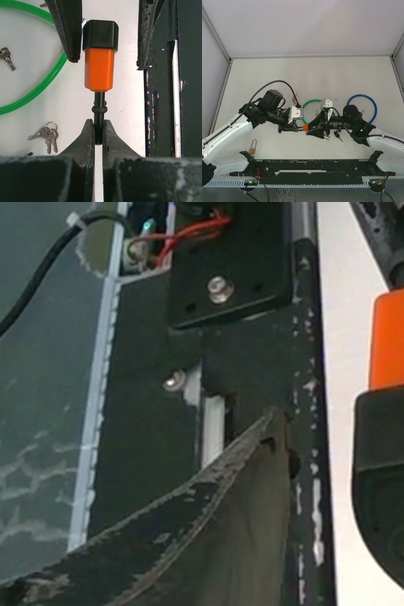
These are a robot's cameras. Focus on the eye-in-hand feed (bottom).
Q1. Using depth, how far is point (92, 410) from point (260, 464)?
A1. I'd say 33.6 centimeters.

Q2. Camera distance of point (4, 294)?
A2. Somewhere near 54.0 centimeters.

Q3. Which one is more in the foreground, point (301, 522) or point (124, 279)?
A3. Point (301, 522) is closer.

Q4. Between point (124, 279) and point (129, 438), how far is it?
A4. About 10.8 centimeters.

Q5. Given 20 centimeters, is point (129, 438) nearer the camera than that? (yes/no)
A5. no

Q6. How far does point (260, 464) lie from the point of view of this shot?
A6. Looks like 12.1 centimeters.

Q7. From where this photo was taken, how far away is point (92, 410)?
A7. 45.1 centimeters, roughly.

